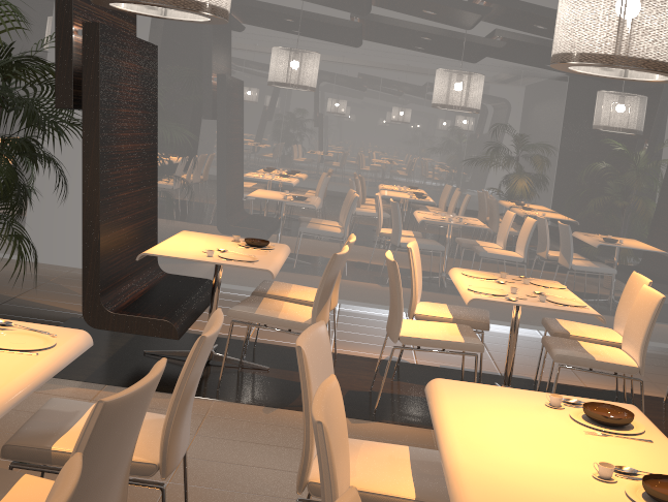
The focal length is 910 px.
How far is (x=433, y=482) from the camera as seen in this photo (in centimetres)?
308

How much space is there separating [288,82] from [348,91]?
0.53 m

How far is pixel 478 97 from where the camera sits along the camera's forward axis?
7.84 metres

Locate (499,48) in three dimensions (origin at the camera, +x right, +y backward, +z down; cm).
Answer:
(144, -778, -176)

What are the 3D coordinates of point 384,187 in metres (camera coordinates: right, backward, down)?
(0.44, -7.97, -0.55)

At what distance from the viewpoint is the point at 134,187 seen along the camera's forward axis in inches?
228

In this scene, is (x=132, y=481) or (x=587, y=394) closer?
(x=132, y=481)

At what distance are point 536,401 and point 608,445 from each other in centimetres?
42

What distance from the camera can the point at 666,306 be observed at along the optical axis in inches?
316

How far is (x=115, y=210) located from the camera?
5365 millimetres

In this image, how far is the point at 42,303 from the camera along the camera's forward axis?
689cm

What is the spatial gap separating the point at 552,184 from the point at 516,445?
18.0 ft

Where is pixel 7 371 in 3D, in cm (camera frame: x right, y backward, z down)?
(-97, -280, 35)

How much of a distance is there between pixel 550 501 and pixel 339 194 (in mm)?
5777

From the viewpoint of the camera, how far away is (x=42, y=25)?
788 cm

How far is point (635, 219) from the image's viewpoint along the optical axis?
312 inches

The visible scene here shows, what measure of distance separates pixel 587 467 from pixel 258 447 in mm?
2217

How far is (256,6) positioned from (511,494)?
244 inches

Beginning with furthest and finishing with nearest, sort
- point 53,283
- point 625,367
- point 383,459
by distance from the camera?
point 53,283 > point 625,367 > point 383,459

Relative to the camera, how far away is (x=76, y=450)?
222cm

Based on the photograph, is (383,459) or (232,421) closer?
(383,459)

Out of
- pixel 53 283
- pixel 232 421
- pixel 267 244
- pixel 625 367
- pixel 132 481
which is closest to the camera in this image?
pixel 132 481

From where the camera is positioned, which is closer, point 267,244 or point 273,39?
point 267,244
